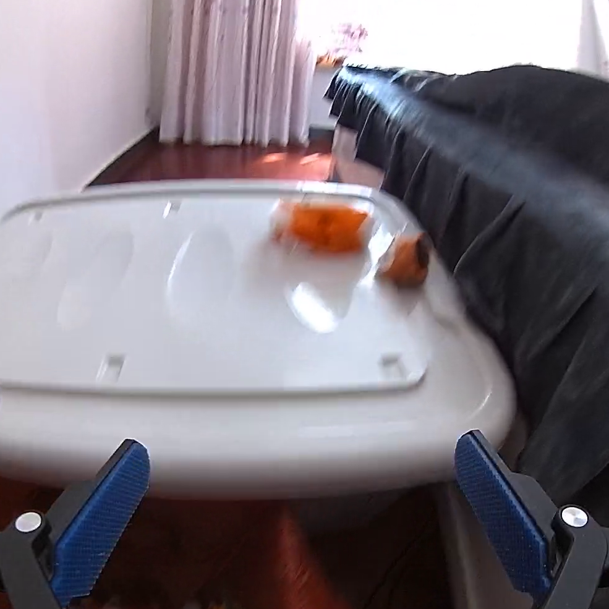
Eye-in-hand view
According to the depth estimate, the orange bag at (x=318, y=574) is 22.5 cm from the camera.
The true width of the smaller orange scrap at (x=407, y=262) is 4.5 cm.
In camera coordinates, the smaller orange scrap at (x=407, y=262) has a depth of 36.3 cm.
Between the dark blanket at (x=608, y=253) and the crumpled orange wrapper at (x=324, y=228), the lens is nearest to the dark blanket.
